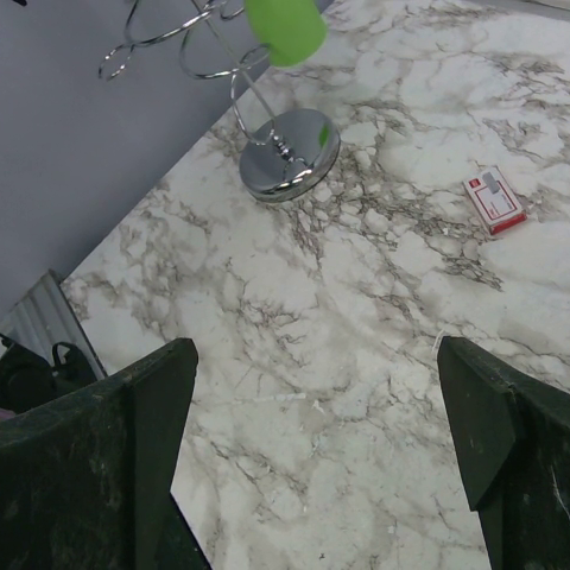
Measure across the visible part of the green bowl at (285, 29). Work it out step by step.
Real span ≈ 8.4 cm
Opposite edges: (254, 33), (325, 33)
Apparent span = 325 - 254 = 71 px
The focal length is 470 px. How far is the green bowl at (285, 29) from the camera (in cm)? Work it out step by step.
Depth = focal length · real span / apparent span = 470 · 8.4 / 71 = 55.6 cm
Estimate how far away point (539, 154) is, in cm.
48.6
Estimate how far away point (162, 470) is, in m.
0.117
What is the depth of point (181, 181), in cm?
72.2
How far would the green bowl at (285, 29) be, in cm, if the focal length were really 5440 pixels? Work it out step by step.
Depth = focal length · real span / apparent span = 5440 · 8.4 / 71 = 643.6 cm
